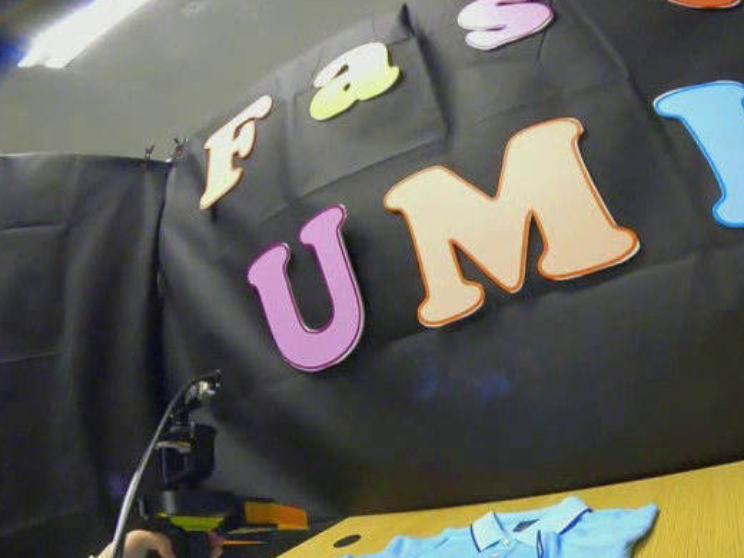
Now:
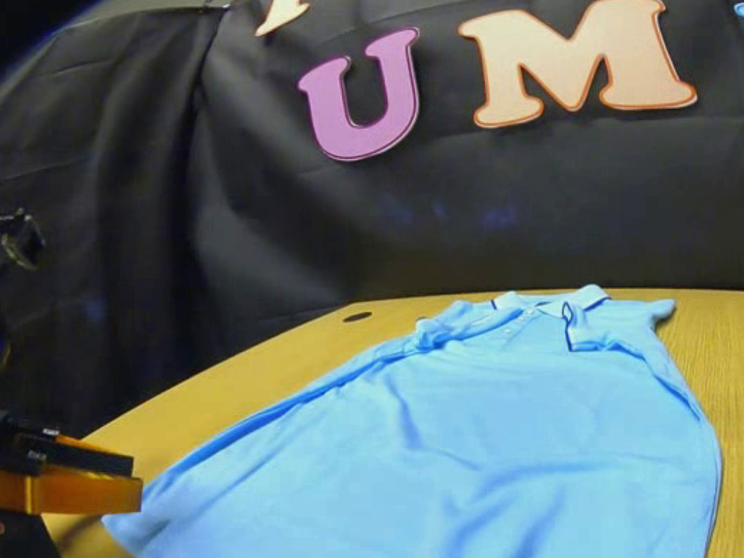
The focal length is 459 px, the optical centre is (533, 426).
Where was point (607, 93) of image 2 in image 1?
[545, 261]
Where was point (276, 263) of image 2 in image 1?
[266, 477]
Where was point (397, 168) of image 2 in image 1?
[358, 379]
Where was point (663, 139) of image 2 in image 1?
[614, 305]
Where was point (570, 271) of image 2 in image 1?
[553, 478]
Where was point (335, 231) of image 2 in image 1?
[316, 441]
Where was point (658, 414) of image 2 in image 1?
out of view
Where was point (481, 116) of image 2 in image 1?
[424, 313]
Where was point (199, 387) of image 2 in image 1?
out of view
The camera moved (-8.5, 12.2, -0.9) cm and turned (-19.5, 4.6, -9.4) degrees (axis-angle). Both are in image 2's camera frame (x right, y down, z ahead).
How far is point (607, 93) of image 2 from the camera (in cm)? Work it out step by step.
Match in image 1: (545, 261)
Lens distortion: too large to triangulate
Estimated depth ≈ 53.0 cm
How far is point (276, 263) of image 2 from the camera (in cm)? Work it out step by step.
Match in image 1: (266, 477)
Lens distortion: too large to triangulate
Estimated depth ≈ 84.8 cm
